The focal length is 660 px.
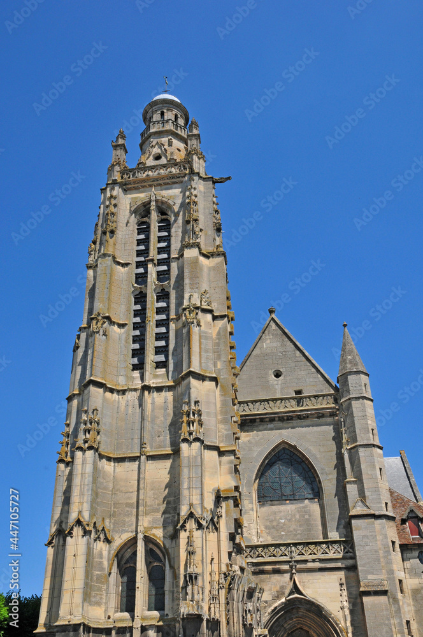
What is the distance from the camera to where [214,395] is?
2172 cm

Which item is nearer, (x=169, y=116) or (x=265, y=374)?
(x=265, y=374)

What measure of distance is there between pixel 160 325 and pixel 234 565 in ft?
28.9

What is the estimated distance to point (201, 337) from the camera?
22.8m

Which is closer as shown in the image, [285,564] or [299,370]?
[285,564]

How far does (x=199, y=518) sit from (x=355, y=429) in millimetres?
7463

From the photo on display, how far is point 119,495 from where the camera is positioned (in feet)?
68.1

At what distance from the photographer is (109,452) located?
21.3m

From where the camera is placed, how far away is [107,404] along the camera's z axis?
72.4 ft

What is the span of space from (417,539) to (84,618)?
11.7 metres

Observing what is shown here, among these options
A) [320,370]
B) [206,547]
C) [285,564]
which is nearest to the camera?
[206,547]

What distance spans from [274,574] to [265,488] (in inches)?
128

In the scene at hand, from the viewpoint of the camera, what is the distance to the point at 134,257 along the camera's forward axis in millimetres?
25906

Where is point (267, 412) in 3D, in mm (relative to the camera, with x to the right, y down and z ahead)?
(2180, 3634, 25406)

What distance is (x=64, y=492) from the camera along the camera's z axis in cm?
2067

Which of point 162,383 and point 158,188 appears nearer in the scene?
point 162,383

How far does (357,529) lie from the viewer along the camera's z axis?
21594 millimetres

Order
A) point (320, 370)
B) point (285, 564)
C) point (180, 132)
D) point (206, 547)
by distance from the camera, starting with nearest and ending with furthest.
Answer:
point (206, 547)
point (285, 564)
point (320, 370)
point (180, 132)

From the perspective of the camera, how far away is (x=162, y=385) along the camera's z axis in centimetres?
2245

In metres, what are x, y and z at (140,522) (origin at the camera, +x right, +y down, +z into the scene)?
(-2.16, 6.19, 19.98)

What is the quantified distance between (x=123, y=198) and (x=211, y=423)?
1135 cm

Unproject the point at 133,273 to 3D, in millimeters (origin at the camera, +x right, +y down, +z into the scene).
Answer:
(-3018, -1737, 25406)

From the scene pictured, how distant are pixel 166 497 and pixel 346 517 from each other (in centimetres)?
679
